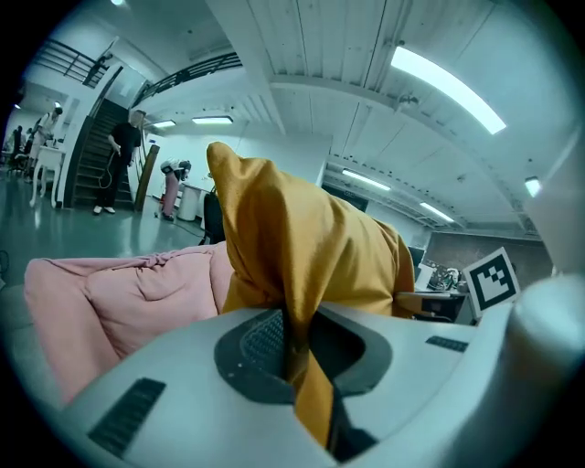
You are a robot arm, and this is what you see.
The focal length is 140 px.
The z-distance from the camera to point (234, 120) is 8 ft.
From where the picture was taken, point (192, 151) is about 9 ft away.
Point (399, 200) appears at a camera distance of 11 ft.
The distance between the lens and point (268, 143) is 8 ft.
